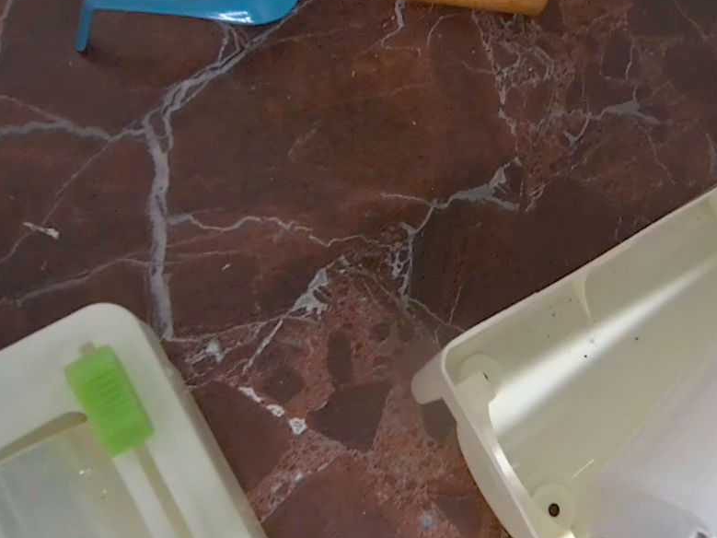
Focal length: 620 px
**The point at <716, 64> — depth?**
0.299 m

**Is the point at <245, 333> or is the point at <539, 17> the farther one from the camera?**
the point at <539, 17>

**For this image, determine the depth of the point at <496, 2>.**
0.276 m

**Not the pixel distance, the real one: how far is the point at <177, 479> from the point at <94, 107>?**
0.159 m

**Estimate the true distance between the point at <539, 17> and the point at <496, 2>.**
0.030 m

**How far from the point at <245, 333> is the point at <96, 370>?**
0.094 m

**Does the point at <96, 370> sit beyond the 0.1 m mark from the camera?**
yes

